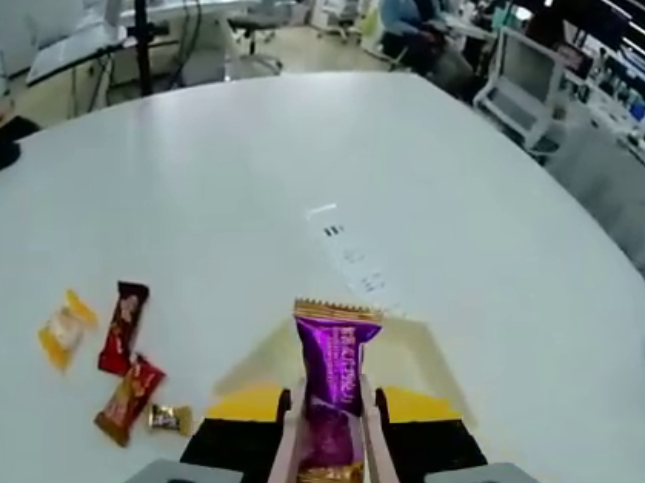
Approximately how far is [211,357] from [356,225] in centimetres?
23.7

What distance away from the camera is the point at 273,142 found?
19.98 inches

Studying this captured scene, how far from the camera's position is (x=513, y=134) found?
1.448m

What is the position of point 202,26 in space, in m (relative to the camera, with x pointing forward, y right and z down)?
(1.857, -0.880, -1.538)

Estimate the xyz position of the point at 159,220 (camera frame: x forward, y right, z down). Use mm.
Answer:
(367, -202, -25)

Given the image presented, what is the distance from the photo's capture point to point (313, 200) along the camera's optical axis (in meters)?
0.430

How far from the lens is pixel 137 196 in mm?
388

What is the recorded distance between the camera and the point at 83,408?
210mm

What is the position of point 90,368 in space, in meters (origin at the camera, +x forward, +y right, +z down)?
(0.236, -0.224, 0.122)

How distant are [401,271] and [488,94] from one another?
1.688 metres

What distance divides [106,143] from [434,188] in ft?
1.841

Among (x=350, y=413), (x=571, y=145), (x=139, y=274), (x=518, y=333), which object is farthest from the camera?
(x=571, y=145)

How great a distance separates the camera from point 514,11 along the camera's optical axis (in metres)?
2.401

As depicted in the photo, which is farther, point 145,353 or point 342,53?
point 342,53

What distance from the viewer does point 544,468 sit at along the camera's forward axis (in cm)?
22.3

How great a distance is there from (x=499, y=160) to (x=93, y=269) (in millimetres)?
741

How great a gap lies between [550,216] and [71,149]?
2.940 ft

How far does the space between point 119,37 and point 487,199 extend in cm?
88.0

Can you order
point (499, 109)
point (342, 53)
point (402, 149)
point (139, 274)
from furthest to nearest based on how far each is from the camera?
point (342, 53) > point (499, 109) > point (402, 149) > point (139, 274)

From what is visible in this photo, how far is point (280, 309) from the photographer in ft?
1.047

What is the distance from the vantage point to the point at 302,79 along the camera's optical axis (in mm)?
710

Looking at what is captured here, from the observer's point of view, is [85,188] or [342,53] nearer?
[85,188]

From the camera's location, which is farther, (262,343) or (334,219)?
(334,219)
